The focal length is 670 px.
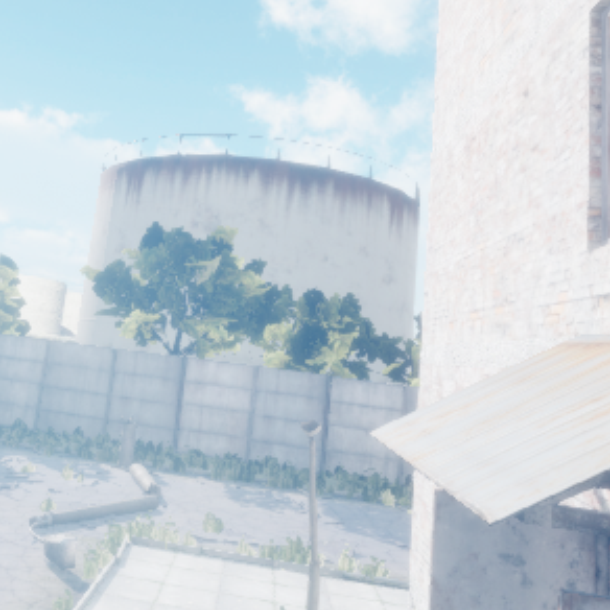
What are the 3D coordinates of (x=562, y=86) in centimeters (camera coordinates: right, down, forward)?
(243, -216, 676)

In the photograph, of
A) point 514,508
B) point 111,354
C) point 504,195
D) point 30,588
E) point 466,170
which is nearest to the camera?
point 514,508

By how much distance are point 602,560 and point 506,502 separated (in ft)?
10.6

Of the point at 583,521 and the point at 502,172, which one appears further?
the point at 502,172

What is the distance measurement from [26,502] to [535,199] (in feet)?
46.4

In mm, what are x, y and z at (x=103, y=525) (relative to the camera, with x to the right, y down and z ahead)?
(-4713, 4926, 15545)

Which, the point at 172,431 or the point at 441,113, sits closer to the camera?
the point at 441,113

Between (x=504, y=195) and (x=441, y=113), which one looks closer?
(x=504, y=195)

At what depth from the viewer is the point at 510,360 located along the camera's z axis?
7783 millimetres

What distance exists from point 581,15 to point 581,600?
5149 millimetres

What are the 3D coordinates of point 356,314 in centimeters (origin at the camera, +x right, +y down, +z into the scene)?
(225, 20, 3494)

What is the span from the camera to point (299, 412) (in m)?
27.7

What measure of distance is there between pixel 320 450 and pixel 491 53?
2066 centimetres

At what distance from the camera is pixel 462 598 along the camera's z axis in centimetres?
569

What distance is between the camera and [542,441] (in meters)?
3.69

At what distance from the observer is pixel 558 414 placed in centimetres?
405

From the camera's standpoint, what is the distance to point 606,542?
583 cm

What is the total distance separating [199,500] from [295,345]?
1283 centimetres

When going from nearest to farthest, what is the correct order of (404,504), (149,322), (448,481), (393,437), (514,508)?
(514,508), (448,481), (393,437), (404,504), (149,322)

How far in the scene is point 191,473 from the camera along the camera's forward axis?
77.2 ft

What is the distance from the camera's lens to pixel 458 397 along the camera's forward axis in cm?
582

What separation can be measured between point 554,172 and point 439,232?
4.41 meters

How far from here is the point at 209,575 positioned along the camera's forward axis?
533 inches
